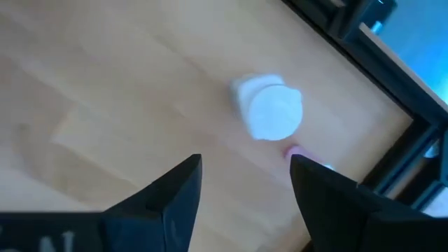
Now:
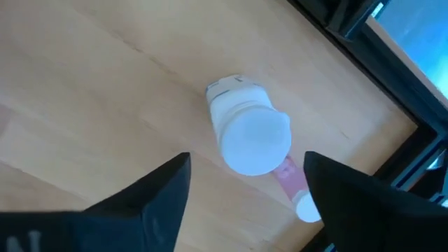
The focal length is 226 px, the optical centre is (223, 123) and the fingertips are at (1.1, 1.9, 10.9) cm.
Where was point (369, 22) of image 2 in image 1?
[363, 28]
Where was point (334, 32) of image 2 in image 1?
[333, 36]
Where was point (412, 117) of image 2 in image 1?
[408, 111]
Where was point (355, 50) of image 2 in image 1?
[352, 51]
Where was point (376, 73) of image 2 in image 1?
[372, 71]
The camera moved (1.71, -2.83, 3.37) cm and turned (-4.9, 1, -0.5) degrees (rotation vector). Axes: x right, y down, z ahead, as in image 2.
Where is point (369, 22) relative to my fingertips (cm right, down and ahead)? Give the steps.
Same point in image 1: (363, 28)
Lens distortion: small
With the camera's turn undone = (363, 28) rotated by (4.9, -1, 0.5) degrees = (364, 7)
Parallax in y = 7 - 22 = -15 px
Pixels from centre = 7 - 123 = -116 px
Depth = (focal length * move down - pixels from centre * move ahead) / parallax = (226 * (-2.83) - (-116) * 3.37) / (-15) = (-639.58 - (-390.92)) / (-15) = -248.66 / (-15) = 16.6 cm
Right of the camera ~ 11.0 cm
Down from the camera ~ -7.5 cm
Offset = (right, down, depth) - fingertips = (11.0, -7.5, 16.6) - (1.1, 1.9, 10.9) = (9.9, -9.4, 5.7) cm
Would closing now pinch that exact spot? no
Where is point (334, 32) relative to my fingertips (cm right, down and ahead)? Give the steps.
Same point in image 1: (333, 36)
Lens distortion: small
With the camera's turn undone = (333, 36) rotated by (4.9, -1, 0.5) degrees = (333, 15)
Parallax in y = 15 - 32 = -17 px
Pixels from centre = 15 - 123 = -108 px
Depth = (focal length * move down - pixels from centre * move ahead) / parallax = (226 * (-2.83) - (-108) * 3.37) / (-17) = (-639.58 - (-363.96)) / (-17) = -275.62 / (-17) = 16.2 cm
Right of the camera ~ 8.1 cm
Down from the camera ~ -6.6 cm
Offset = (right, down, depth) - fingertips = (8.1, -6.6, 16.2) - (1.1, 1.9, 10.9) = (7.0, -8.5, 5.3) cm
Would closing now pinch that exact spot? no
